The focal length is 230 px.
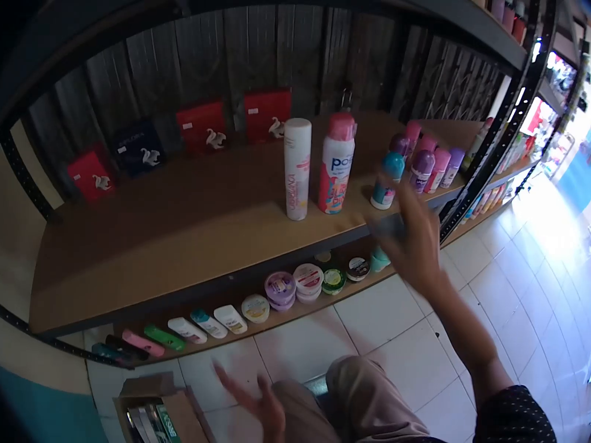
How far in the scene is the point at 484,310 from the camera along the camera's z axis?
67.1cm

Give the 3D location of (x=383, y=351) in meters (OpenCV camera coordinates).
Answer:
(0.289, 0.437, 0.633)

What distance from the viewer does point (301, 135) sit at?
0.262 m

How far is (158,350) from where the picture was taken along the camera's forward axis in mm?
525

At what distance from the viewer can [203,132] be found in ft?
1.462

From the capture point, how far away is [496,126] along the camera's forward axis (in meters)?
0.322

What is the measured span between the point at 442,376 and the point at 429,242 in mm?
670

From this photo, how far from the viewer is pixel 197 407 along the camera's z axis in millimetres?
507

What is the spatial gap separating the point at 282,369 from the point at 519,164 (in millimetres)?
1360

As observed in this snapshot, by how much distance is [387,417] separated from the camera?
13.62 inches

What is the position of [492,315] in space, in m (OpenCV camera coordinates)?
(0.855, 0.409, 0.649)

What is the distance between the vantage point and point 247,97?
0.562m

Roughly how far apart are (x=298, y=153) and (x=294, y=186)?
0.058m

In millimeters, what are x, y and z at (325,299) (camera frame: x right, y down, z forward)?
(93, 247, 684)

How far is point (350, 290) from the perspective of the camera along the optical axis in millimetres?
699

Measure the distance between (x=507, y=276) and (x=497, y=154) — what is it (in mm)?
780

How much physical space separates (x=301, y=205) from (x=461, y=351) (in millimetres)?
334

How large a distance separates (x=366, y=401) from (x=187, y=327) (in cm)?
50.4
